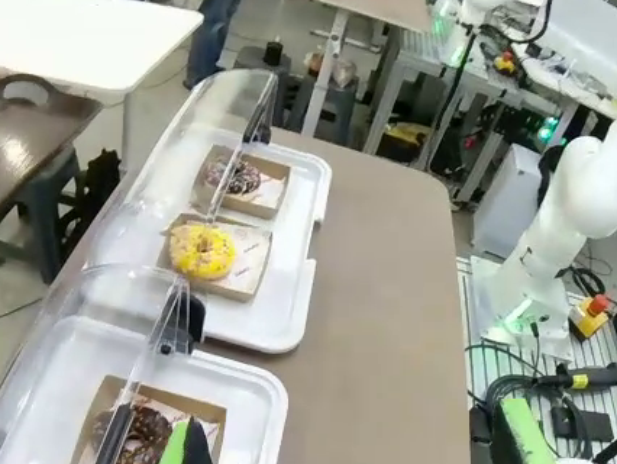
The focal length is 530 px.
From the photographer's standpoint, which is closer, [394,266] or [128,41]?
[394,266]

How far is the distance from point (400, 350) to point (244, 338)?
25.1 centimetres

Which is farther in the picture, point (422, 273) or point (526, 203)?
point (526, 203)

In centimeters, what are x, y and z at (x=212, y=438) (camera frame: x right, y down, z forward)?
(-11.3, 24.2, 57.8)

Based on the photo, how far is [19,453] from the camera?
1.564 ft

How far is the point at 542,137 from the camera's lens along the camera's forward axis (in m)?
3.10

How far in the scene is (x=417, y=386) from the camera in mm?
739

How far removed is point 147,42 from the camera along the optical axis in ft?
5.26

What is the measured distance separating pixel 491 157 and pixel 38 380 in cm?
321.2

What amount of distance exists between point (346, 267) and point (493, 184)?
8.491 ft

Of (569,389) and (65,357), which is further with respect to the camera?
(569,389)

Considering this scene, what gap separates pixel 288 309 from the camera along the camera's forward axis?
0.77 metres

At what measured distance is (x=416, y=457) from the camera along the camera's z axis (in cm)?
64.2

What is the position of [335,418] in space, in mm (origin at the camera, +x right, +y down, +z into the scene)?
(36, 244, 662)

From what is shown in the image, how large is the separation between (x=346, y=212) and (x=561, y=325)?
1.912 ft

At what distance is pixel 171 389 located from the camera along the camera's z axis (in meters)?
0.61

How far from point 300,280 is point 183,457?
696 mm

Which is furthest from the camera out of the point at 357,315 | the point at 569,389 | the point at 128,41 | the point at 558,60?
the point at 558,60

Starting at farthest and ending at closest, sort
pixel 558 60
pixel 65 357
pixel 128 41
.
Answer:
pixel 558 60 → pixel 128 41 → pixel 65 357

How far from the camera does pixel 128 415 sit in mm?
368

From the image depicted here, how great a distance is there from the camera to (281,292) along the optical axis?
793 millimetres

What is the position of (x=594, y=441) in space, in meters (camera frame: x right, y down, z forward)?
(0.592, 0.418, 0.909)

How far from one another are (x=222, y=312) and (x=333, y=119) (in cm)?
290.0
